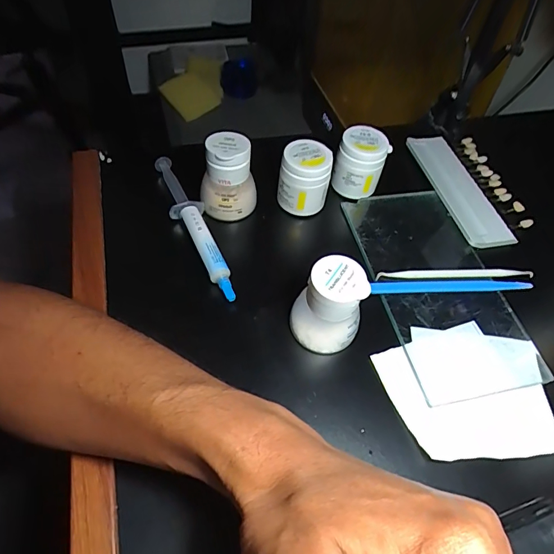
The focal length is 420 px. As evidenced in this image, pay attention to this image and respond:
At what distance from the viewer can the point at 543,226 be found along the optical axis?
1.280ft

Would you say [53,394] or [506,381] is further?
[506,381]

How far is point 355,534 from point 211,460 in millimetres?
68

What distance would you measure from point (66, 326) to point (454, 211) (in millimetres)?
338

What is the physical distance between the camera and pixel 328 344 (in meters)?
0.304

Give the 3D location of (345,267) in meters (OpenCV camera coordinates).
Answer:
(0.045, -0.006, 0.279)

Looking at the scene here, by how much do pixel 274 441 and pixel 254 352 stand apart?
0.482ft

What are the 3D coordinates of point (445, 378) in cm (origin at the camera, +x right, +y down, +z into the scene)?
(12.1, 7.3, 30.5)

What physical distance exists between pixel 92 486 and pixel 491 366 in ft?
0.913

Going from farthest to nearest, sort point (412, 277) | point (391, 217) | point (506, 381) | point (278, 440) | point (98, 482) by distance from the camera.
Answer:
1. point (391, 217)
2. point (412, 277)
3. point (506, 381)
4. point (98, 482)
5. point (278, 440)

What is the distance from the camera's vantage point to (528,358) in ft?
1.032

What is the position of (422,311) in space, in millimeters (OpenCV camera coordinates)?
(115, 27, 334)

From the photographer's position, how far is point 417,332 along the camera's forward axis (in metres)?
0.324

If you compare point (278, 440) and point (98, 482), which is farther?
point (98, 482)

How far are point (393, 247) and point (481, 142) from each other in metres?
0.188

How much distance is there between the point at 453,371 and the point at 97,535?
0.250 metres

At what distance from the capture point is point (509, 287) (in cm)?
35.2

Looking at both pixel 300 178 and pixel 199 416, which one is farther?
pixel 300 178

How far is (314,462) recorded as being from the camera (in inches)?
6.74

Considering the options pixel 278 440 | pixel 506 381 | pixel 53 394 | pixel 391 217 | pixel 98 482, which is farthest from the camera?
pixel 391 217

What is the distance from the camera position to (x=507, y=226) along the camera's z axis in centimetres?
39.3

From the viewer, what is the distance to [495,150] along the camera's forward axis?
442 millimetres

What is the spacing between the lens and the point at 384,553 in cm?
13.3
